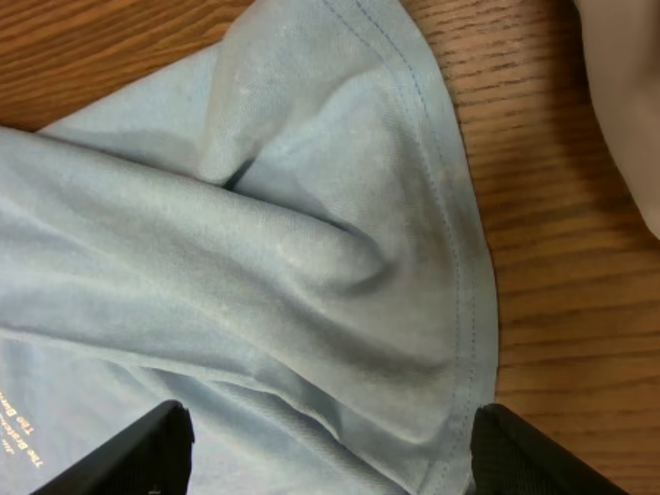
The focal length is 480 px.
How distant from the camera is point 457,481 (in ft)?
0.64

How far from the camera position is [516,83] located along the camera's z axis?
15.9 cm

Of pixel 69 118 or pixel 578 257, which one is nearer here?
pixel 578 257

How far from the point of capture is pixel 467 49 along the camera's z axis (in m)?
0.16

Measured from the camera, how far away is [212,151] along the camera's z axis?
0.580 feet

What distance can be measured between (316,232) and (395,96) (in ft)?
0.18

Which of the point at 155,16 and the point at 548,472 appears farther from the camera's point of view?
the point at 155,16

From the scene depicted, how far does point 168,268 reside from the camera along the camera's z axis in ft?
0.64

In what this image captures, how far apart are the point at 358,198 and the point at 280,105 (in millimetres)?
43

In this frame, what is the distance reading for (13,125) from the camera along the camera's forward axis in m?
0.22

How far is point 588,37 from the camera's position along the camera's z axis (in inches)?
4.28

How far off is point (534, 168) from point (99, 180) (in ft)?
0.56

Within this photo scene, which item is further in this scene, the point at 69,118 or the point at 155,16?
the point at 69,118

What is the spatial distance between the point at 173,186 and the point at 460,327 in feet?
0.41

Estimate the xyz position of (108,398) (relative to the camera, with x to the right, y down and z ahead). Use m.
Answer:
(-0.113, 0.077, 0.240)

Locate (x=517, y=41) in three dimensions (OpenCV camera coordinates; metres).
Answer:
(0.061, -0.067, 0.156)

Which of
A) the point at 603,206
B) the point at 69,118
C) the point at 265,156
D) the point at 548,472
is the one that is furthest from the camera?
the point at 69,118

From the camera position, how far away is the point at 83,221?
0.673 feet

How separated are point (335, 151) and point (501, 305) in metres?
0.08

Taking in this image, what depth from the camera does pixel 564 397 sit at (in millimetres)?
177

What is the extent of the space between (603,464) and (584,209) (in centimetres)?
9.9

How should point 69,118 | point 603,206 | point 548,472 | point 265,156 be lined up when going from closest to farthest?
point 548,472
point 603,206
point 265,156
point 69,118

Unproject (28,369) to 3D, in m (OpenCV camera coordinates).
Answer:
(-0.160, 0.065, 0.252)
